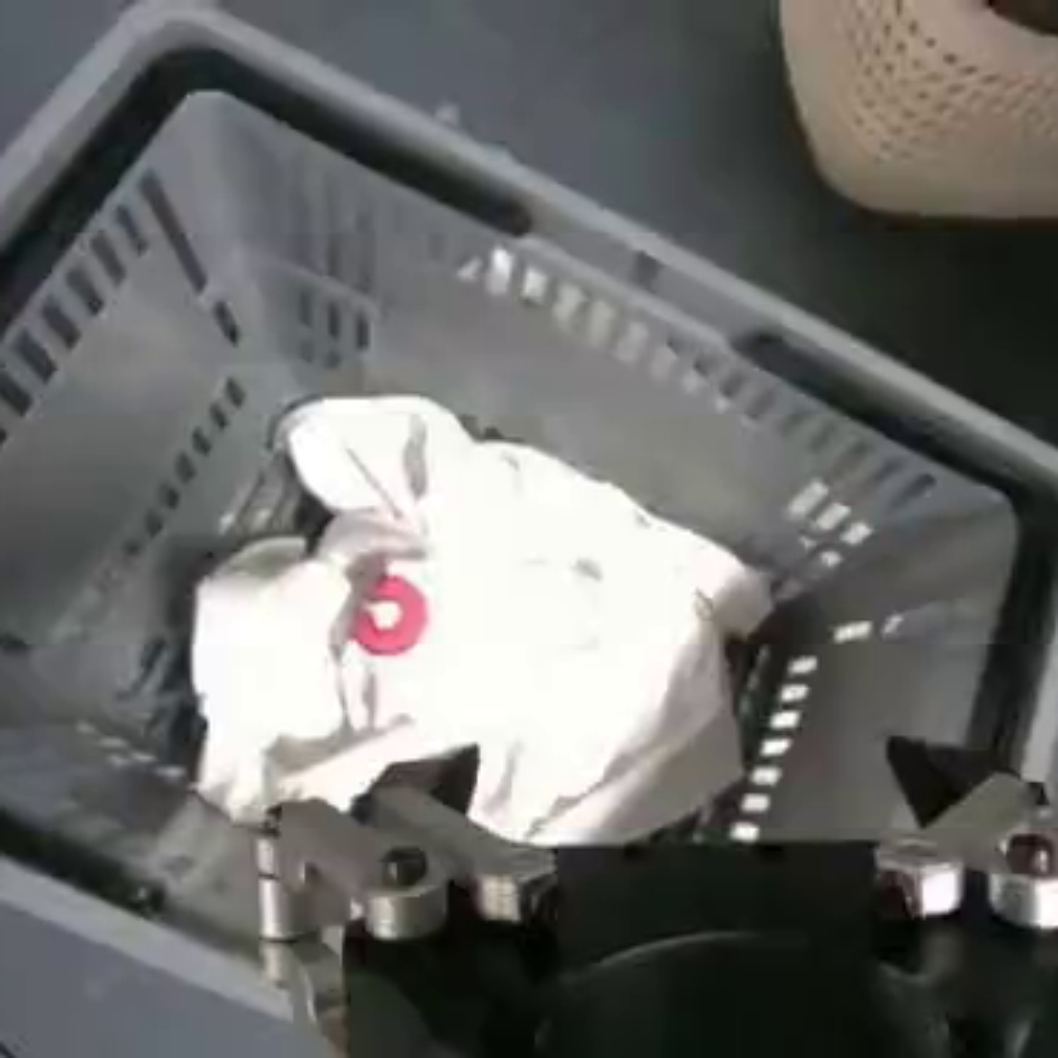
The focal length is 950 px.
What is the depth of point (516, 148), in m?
0.646
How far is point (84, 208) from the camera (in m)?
0.352
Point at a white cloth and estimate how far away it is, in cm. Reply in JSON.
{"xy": [481, 648], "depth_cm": 50.7}
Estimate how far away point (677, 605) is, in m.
0.544
